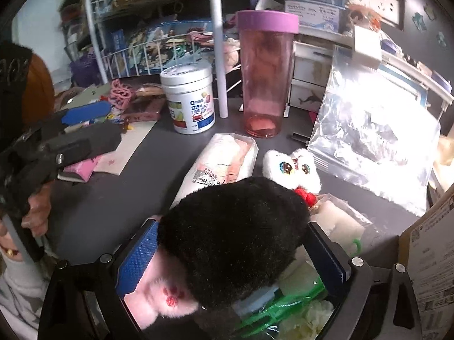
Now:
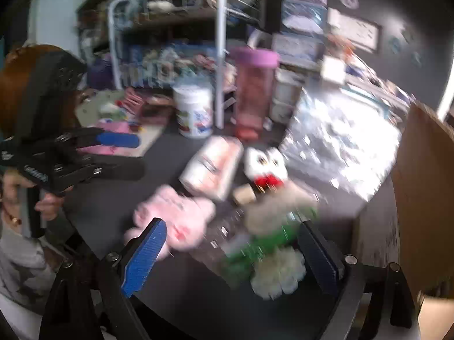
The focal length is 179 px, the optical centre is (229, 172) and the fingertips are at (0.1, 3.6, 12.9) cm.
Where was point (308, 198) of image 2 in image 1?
[352, 223]
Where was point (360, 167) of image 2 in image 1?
[402, 167]
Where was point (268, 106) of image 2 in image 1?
[285, 87]
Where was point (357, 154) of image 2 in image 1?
[399, 150]
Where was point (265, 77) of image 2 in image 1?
[280, 48]
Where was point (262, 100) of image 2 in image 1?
[277, 80]
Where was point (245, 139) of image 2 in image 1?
[259, 132]
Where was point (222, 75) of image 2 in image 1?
[223, 51]
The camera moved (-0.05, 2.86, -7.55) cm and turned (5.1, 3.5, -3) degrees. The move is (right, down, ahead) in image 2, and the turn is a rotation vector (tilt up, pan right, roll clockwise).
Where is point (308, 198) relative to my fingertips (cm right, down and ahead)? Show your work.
Same point in image 1: (352, 223)
Lens distortion: too large to triangulate
Depth: about 19.6 cm
Right of the camera: about 9.4 cm
Down from the camera: about 3.0 cm
Offset = (right, down, depth) - fingertips = (9.4, 3.0, 19.6) - (0.1, 3.6, 12.9) = (9.3, -0.6, 6.7) cm
Between the fingers? no
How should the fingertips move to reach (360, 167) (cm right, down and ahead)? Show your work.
Same point in image 1: (402, 167)
Lens distortion: too large to triangulate
Depth: about 25.2 cm
Right of the camera: about 22.8 cm
Down from the camera: about -1.0 cm
Offset = (right, down, depth) - fingertips = (22.8, -1.0, 25.2) - (0.1, 3.6, 12.9) = (22.7, -4.6, 12.3) cm
Between the fingers? no
